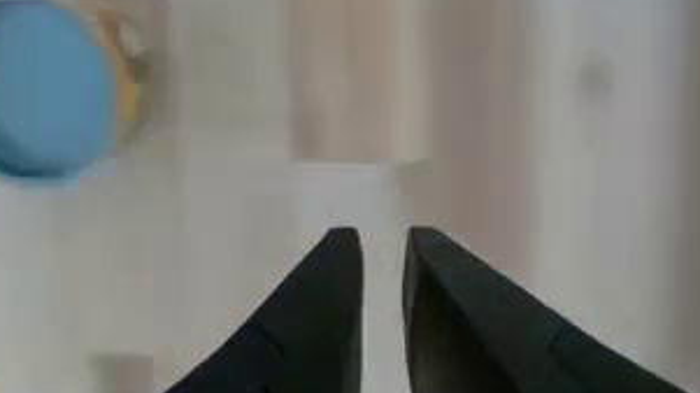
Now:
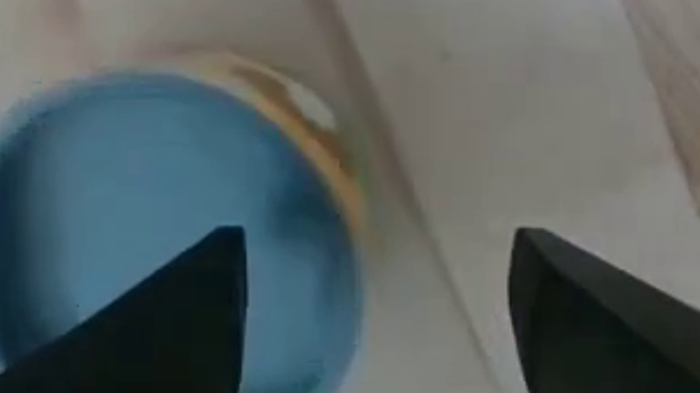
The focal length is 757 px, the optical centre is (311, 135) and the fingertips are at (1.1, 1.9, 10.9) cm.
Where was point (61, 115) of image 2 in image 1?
[10, 7]
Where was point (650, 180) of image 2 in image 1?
[274, 135]
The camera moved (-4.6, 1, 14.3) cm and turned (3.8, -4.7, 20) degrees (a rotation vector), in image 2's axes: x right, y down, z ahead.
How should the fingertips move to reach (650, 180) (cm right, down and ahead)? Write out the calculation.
Match in image 1: (274, 135)
Lens distortion: small
With the camera's turn undone = (274, 135) rotated by (-3.8, 4.7, -20) degrees = (346, 186)
Parallax in x = 346 - 650 = -304 px
Pixels from centre = 346 - 311 = 35 px
Depth = (focal length * move right - pixels from centre * move ahead) / parallax = (757 * (-4.6) - 35 * 14.3) / (-304) = (-3482.2 - 500.5) / (-304) = -3982.7 / (-304) = 13.1 cm
Right of the camera = (x - centre x) * depth / focal length = (650 - 311) * 13.1 / 757 = 5.9 cm
Down from the camera = (y - centre y) * depth / focal length = (180 - 135) * 13.1 / 757 = 0.8 cm
Offset = (right, down, depth) - fingertips = (5.9, 0.8, 13.1) - (1.1, 1.9, 10.9) = (4.8, -1.1, 2.2) cm
Between the fingers? no
